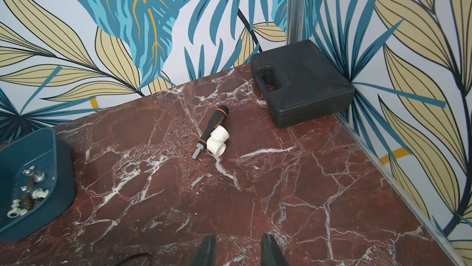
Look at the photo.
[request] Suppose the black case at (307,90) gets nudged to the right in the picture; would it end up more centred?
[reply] no
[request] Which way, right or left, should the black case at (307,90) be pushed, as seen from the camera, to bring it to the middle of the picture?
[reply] left
